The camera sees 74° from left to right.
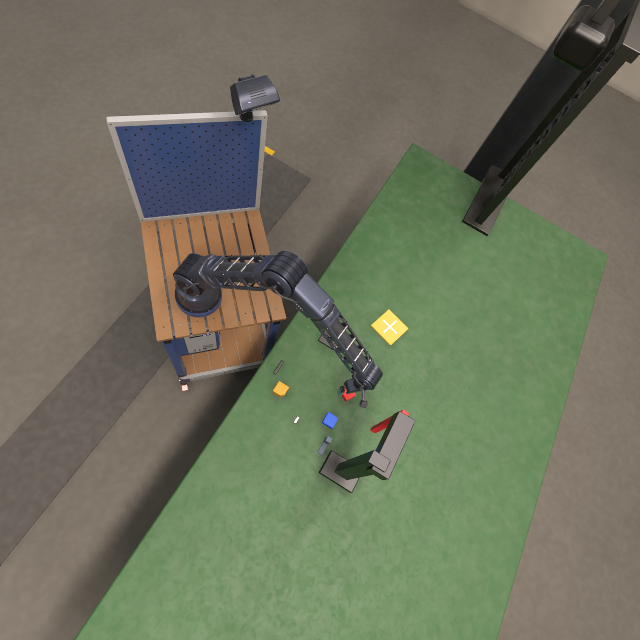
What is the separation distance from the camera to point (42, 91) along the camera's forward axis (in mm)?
3209

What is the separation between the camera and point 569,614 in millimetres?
2437

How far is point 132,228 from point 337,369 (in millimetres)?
1901

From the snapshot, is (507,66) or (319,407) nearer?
(319,407)

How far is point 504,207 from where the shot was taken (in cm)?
242.8

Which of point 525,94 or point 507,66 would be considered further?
point 507,66

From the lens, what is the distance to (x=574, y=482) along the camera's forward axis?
2.75 metres

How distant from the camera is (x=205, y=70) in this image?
360.2 cm

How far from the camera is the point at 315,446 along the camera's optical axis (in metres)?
1.72

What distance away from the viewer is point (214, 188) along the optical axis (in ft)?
6.22

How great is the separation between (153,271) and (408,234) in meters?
1.27

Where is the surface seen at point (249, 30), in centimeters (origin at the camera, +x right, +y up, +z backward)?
(-64.8, 266.0, -390.1)

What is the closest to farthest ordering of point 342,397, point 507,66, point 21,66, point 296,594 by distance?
point 296,594, point 342,397, point 21,66, point 507,66

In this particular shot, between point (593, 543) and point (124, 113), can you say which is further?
point (124, 113)

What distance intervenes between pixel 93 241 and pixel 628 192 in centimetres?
458.5

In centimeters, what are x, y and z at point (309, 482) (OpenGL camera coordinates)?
(-4.1, -63.4, -165.8)

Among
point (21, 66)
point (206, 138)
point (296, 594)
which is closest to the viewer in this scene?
point (296, 594)

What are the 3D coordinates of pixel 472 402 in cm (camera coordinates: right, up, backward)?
(68.8, -37.2, -191.6)

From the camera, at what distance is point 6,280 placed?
2.60 m

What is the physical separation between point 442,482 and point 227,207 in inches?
61.69

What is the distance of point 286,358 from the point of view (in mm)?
1839

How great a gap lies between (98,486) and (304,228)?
2.09 m

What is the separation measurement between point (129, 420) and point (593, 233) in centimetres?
390.6
